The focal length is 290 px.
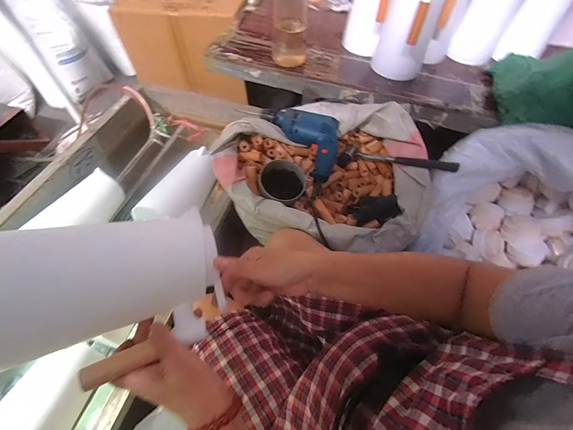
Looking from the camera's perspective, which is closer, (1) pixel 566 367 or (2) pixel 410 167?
(1) pixel 566 367

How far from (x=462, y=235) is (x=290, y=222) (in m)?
0.42

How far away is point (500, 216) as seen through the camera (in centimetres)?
71.4

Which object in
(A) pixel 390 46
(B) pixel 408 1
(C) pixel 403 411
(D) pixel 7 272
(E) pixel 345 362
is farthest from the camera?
(A) pixel 390 46

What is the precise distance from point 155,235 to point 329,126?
50.9 centimetres

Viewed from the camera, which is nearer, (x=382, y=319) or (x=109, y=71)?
(x=382, y=319)

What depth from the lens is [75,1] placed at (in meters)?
1.46

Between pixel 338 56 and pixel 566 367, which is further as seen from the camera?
pixel 338 56

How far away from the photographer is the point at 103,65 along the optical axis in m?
1.64

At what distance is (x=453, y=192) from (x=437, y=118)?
0.730 ft

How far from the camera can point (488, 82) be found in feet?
2.44

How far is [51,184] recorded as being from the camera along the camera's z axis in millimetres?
698

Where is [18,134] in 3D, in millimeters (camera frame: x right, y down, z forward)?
(-1181, -352, 1265)

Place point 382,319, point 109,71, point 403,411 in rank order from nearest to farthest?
point 403,411 → point 382,319 → point 109,71

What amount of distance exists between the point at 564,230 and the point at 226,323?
762 millimetres

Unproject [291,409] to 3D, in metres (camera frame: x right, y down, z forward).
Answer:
(0.006, 0.258, 0.382)

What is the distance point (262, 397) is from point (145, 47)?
113.4cm

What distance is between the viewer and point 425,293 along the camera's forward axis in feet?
1.15

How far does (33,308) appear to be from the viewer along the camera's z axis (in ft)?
0.87

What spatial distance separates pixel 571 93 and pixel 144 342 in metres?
0.93

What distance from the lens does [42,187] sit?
686 millimetres

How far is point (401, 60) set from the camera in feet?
2.31

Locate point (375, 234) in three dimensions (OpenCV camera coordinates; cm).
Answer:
(17.6, 3.9, 57.0)
